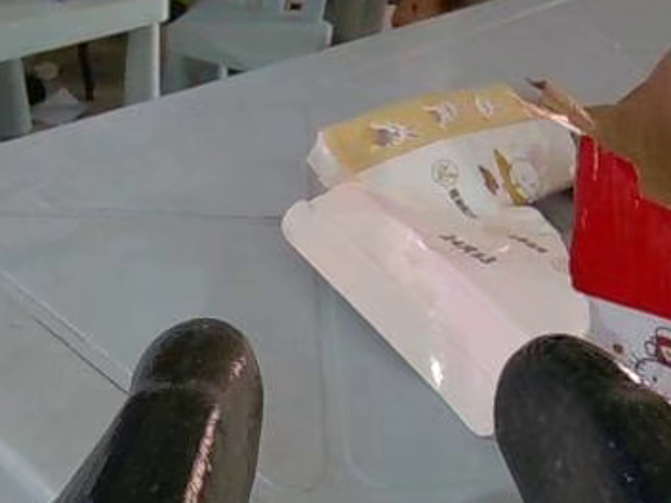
(1) The spot at (x=544, y=170) vs the spot at (x=155, y=12): is the first one farther from the camera? (Y/N)
Solution: N
